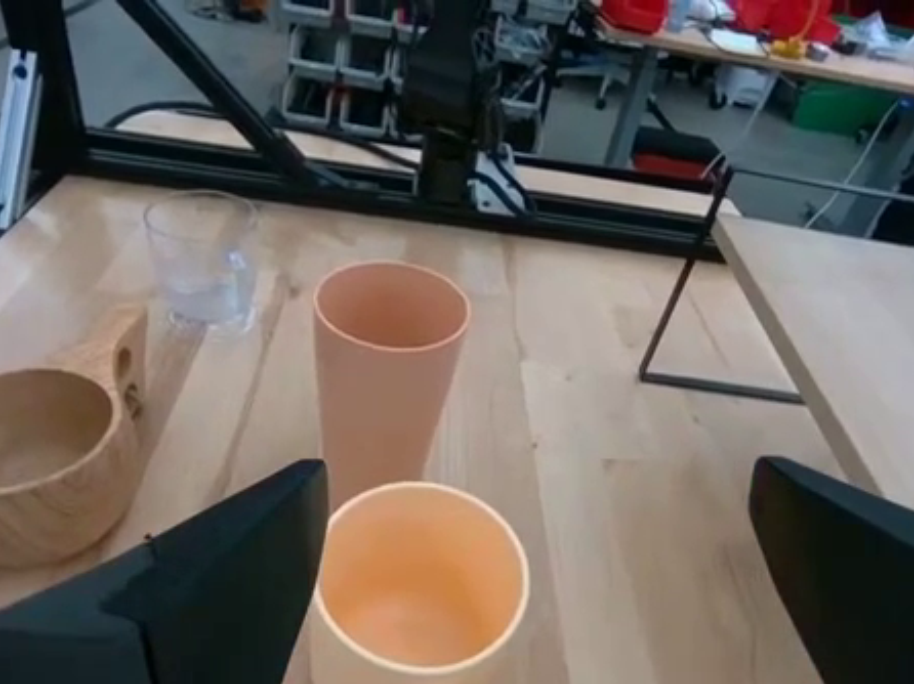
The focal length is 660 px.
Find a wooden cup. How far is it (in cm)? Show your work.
Location: (58, 416)
Opposite edges: (11, 373), (97, 539)
Span in the image = √((97 − 11)² + (539 − 373)²) = 187 px
Physical span ≈ 9.7 cm
Depth = focal length × physical span ÷ span in the image = 660 × 9.7 ÷ 187 = 34.2 cm
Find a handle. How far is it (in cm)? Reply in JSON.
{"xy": [105, 357], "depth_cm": 35.4}
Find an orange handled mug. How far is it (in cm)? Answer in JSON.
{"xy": [423, 582], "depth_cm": 31.9}
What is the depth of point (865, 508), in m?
0.083
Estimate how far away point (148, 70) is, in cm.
299.6
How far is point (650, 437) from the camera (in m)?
0.479
